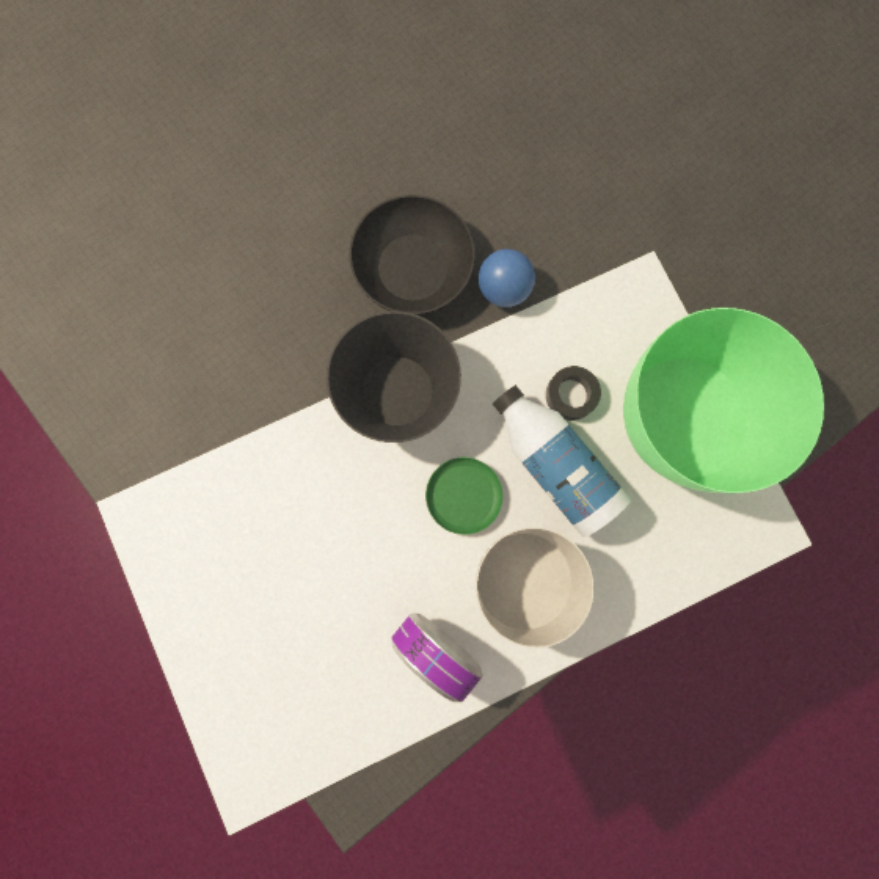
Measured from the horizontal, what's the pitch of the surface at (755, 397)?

71°

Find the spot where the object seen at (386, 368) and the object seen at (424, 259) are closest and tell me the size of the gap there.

1.8 cm

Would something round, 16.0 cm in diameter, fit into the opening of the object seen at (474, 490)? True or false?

False

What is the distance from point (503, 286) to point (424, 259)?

10.1 cm

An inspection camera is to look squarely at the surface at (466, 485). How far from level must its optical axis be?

90°

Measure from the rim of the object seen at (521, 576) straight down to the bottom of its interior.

6.3 cm

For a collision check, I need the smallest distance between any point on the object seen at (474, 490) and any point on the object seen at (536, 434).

2.7 cm

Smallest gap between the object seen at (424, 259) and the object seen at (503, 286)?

0.8 cm

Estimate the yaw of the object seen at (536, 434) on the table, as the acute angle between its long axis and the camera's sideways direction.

51°

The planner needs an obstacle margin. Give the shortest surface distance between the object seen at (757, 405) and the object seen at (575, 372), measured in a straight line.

2.3 cm

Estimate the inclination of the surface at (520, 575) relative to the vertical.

90°

